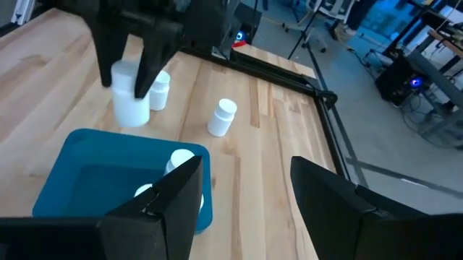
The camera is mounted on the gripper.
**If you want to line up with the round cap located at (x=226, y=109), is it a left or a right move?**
Left, judging by the image.

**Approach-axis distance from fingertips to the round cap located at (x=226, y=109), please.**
I'd say 0.317 m.

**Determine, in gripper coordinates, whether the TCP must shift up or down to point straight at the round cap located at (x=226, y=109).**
You'd move down.

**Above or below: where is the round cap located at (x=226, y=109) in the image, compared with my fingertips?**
In the image, the round cap located at (x=226, y=109) is above the fingertips.

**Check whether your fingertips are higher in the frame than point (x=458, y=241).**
Yes.

